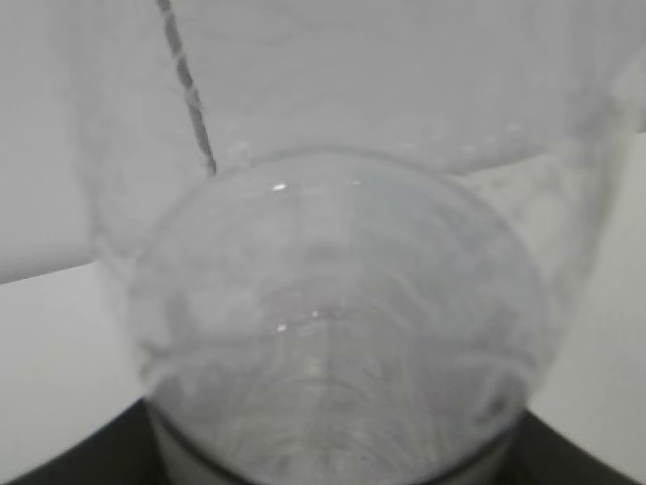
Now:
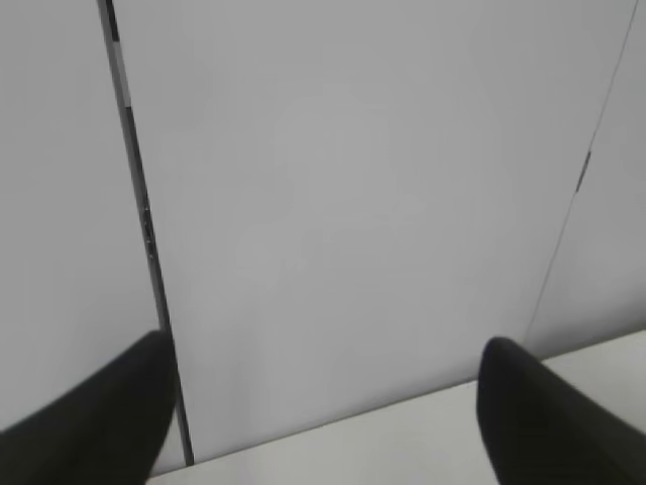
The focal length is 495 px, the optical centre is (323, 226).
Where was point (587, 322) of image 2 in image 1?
out of view
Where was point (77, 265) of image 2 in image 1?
out of view
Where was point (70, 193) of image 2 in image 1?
out of view
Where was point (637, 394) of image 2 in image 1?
out of view
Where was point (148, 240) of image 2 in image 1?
out of view
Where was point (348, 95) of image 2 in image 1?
out of view
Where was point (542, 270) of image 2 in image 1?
out of view
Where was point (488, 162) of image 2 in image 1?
out of view
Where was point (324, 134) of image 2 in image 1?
out of view
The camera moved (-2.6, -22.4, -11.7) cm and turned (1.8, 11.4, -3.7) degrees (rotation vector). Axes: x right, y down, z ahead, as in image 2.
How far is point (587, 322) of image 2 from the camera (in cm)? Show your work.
Match in image 1: out of view, so can't triangulate
Depth by eye ≈ 64.0 cm
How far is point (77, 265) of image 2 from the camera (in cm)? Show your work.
Match in image 1: out of view, so can't triangulate
Depth by eye ≈ 34.5 cm
